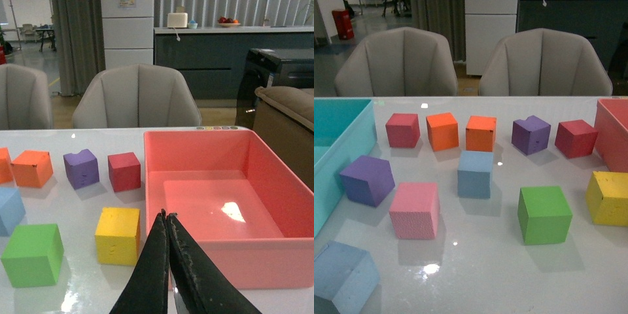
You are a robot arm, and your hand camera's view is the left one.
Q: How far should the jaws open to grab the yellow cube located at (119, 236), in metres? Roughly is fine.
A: 0.06 metres.
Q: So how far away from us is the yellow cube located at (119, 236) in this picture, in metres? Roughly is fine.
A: 0.36 metres.
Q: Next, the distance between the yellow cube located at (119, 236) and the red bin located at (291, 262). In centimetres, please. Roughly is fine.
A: 22 centimetres.
